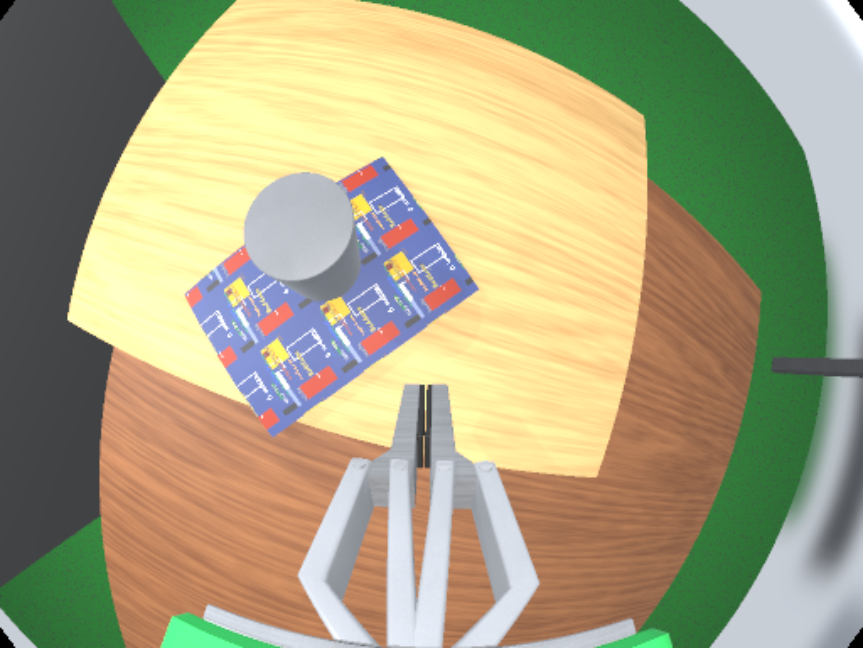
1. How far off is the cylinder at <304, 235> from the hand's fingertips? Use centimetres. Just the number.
9.9
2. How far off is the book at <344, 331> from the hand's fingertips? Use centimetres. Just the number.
7.9
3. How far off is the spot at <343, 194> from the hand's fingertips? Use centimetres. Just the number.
10.7
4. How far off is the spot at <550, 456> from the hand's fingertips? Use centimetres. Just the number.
15.0
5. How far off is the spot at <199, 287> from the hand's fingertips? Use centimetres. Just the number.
17.7
